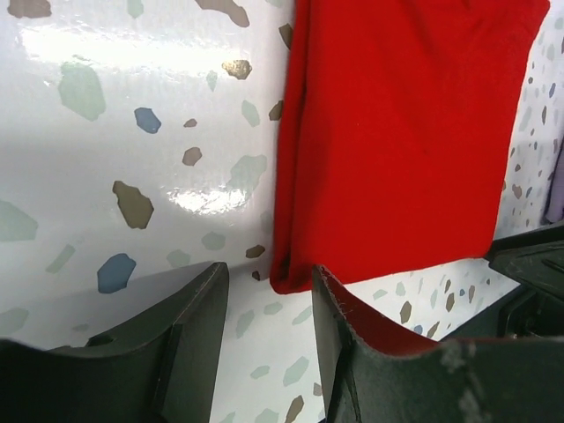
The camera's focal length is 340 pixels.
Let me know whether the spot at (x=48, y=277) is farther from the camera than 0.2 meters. No
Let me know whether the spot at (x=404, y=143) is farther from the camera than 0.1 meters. Yes
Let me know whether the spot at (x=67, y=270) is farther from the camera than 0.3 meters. No
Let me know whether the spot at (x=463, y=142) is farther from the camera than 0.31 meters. No
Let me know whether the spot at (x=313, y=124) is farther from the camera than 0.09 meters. Yes
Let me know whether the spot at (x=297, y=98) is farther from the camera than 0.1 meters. Yes
